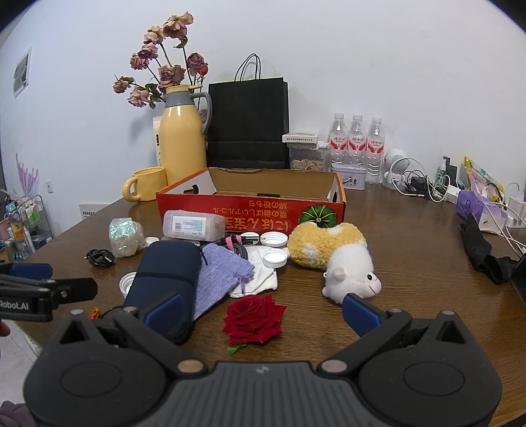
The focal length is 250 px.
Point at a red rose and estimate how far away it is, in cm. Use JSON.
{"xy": [253, 320], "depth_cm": 20.5}
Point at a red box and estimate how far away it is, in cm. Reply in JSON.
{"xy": [250, 210], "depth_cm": 38.3}
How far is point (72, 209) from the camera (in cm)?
121.2
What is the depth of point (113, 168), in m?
1.008
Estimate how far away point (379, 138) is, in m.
0.677
